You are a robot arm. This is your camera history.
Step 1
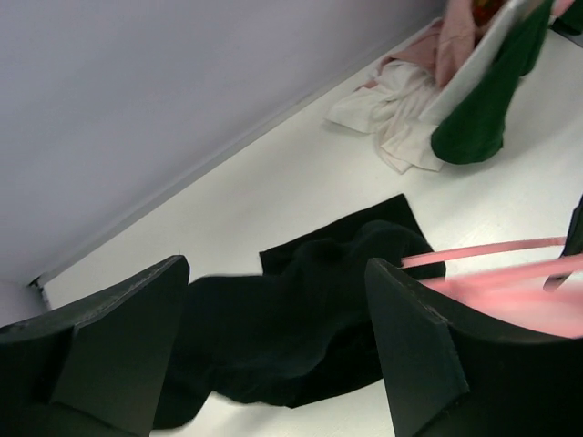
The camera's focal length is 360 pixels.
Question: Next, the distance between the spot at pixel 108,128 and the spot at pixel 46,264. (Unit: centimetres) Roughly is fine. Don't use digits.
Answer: Thirty-three centimetres.

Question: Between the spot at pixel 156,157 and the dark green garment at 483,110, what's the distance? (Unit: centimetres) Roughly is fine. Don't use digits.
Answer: Fifty-four centimetres.

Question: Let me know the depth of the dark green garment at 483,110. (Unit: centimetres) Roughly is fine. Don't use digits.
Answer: Fifty centimetres.

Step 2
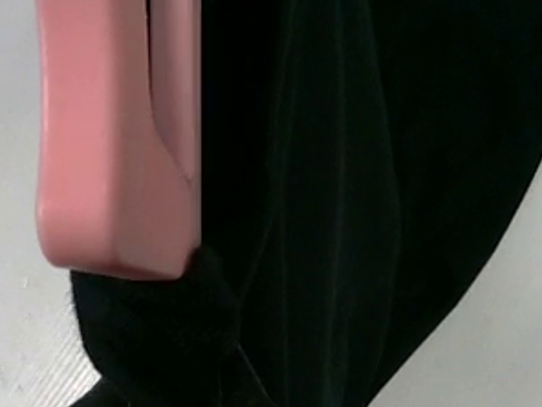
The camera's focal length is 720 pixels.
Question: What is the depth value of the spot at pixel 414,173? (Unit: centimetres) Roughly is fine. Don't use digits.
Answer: Forty-three centimetres.

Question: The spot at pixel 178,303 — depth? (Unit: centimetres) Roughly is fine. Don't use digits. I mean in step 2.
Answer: Ten centimetres.

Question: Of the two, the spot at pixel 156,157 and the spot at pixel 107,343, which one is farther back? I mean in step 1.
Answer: The spot at pixel 156,157.

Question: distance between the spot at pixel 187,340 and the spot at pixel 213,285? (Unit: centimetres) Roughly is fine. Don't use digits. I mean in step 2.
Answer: One centimetre.

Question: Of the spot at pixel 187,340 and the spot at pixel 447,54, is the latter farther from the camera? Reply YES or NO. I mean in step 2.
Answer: YES.

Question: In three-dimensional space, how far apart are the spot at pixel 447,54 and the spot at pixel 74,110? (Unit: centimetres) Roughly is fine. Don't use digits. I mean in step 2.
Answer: Thirty-nine centimetres.

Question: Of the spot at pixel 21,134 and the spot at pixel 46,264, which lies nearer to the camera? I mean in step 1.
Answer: The spot at pixel 21,134.

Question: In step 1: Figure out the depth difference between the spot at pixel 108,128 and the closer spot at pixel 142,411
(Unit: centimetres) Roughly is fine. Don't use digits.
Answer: Forty-four centimetres.

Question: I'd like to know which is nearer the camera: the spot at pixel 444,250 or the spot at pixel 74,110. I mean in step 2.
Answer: The spot at pixel 74,110.

